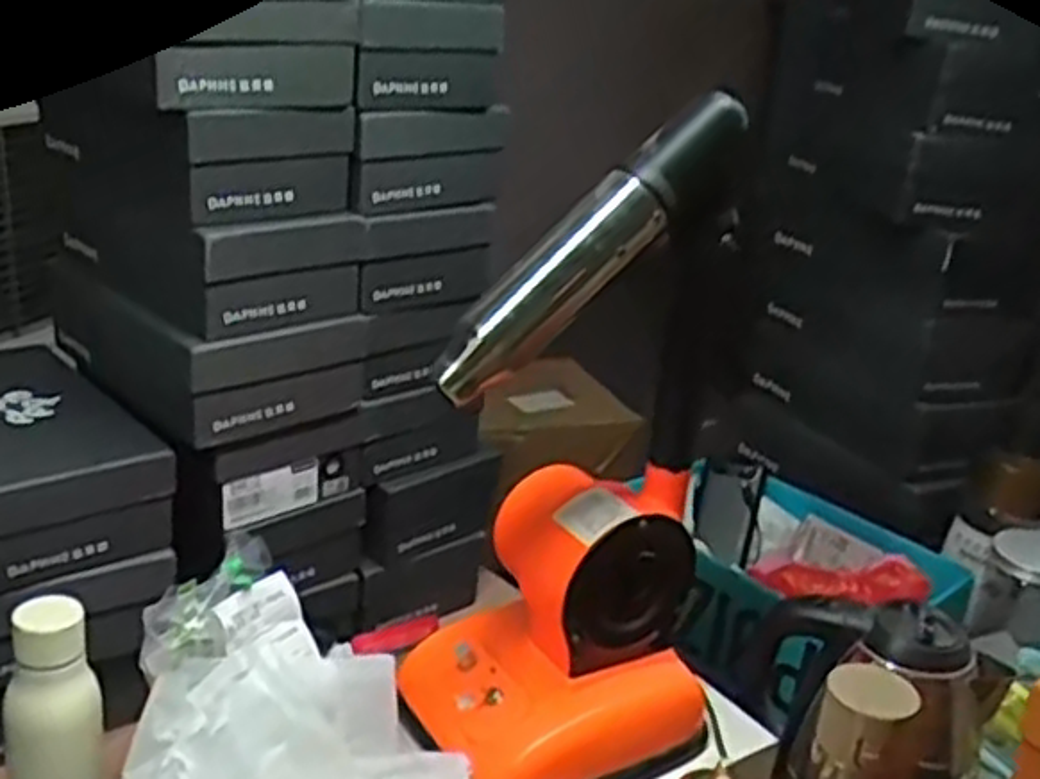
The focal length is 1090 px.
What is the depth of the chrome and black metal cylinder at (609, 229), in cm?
71.5
